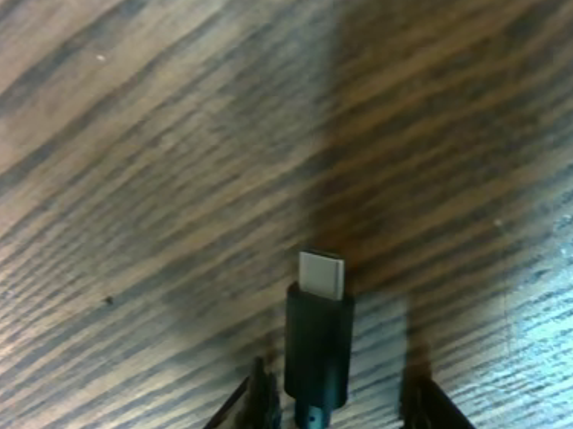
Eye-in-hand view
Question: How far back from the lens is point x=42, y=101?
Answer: 86 mm

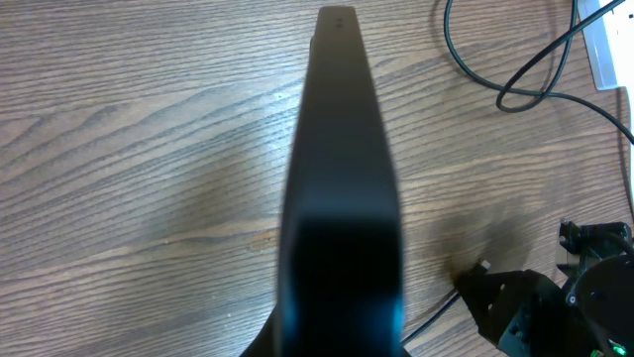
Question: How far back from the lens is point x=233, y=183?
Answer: 290 mm

